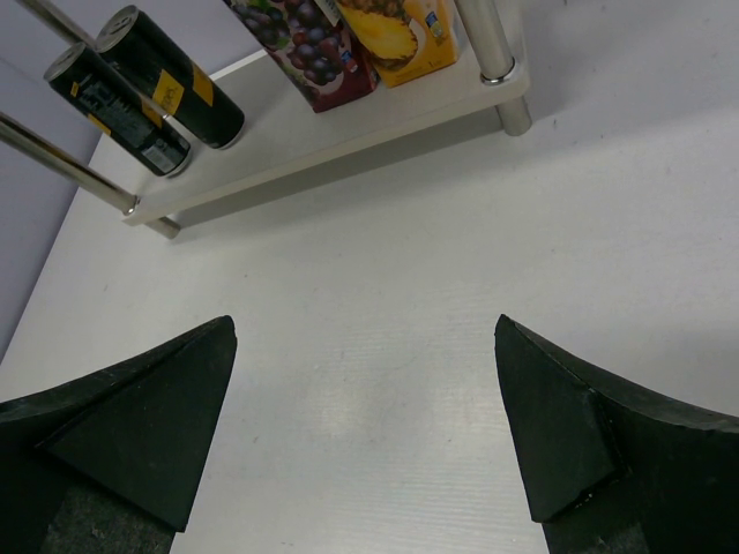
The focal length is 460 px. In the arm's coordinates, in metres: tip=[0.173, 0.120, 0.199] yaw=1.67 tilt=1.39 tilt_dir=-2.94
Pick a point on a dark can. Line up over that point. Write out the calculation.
Dark can: pixel (132, 43)
Where the gripper would land: (515, 423)
Error right in the image ≈ -0.243 m
Error up in the image ≈ 0.310 m
Image right, in the arm's axes = (cos(yaw), sin(yaw)) = (cos(1.67), sin(1.67)) = (-0.099, 0.995)
Image up, in the arm's axes = (-sin(yaw), cos(yaw)) = (-0.995, -0.099)
Move = error right × image right + error up × image up = -0.243 × (-0.099, 0.995) + 0.310 × (-0.995, -0.099) = (-0.284, -0.272) m
Target = tip + move = (0.173, 0.120) + (-0.284, -0.272) = (-0.111, -0.152) m
Length of the move = √((-0.284)² + (-0.272)²) = 0.393 m
Lined up before the move (within 0.02 m)? 0.393 ≥ 0.02, so no
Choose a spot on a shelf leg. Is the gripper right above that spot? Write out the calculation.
Shelf leg: pixel (480, 17)
Where the gripper would land: (515, 423)
Error right in the image ≈ 0.040 m (as if seen from straight overhead; perspective puts the point's pixel left of the landing spot)
Error up in the image ≈ 0.248 m
Image right, in the arm's axes = (cos(yaw), sin(yaw)) = (cos(1.67), sin(1.67)) = (-0.099, 0.995)
Image up, in the arm's axes = (-sin(yaw), cos(yaw)) = (-0.995, -0.099)
Move = error right × image right + error up × image up = 0.040 × (-0.099, 0.995) + 0.248 × (-0.995, -0.099) = (-0.251, 0.015) m
Target = tip + move = (0.173, 0.120) + (-0.251, 0.015) = (-0.078, 0.135) m
Length of the move = √((-0.251)² + 0.015²) = 0.251 m
Lined up (within 0.02 m)? 0.251 ≥ 0.02, so no
